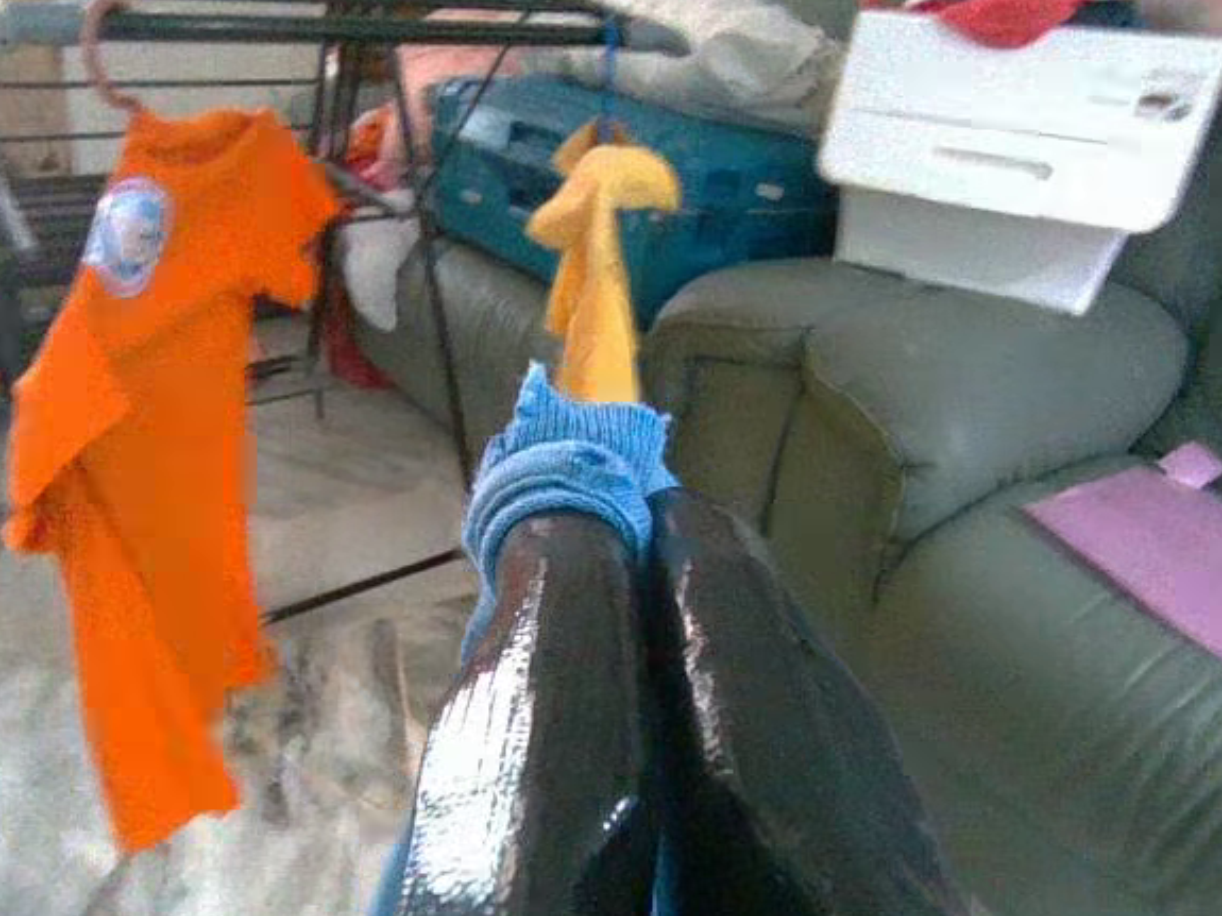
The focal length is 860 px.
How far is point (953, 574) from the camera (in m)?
0.803
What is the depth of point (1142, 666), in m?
0.704
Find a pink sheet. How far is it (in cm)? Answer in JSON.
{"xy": [1131, 543], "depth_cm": 81.7}
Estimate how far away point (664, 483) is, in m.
0.096
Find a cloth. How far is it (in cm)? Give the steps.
Position in the image: (126, 481)
Edge pixels: (106, 794), (201, 118)
Size in pixels = √((201 − 106)² + (794 − 118)²) = 683 px
True size ≈ 52.9 cm
Depth = focal length × true size / size in pixels = 860 × 52.9 / 683 = 66.6 cm
